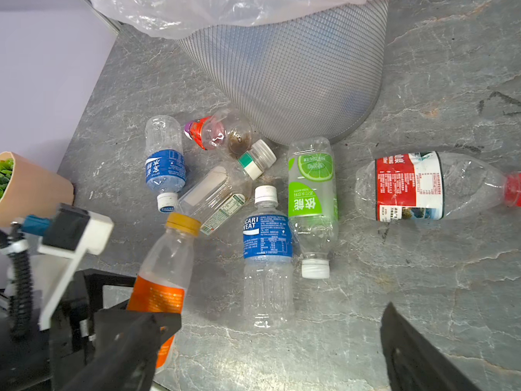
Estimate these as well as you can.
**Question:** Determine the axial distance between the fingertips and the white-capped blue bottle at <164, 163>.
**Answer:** 334 millimeters

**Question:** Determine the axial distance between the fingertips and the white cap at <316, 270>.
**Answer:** 159 millimeters

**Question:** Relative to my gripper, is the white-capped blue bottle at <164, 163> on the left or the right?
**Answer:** Left

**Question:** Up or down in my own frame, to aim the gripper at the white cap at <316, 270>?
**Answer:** Down

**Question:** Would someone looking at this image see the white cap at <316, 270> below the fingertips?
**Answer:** No

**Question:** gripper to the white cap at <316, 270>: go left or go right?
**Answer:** Right

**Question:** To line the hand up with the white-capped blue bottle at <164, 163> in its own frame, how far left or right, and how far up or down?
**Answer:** 170 millimeters to the left, then 85 millimeters down

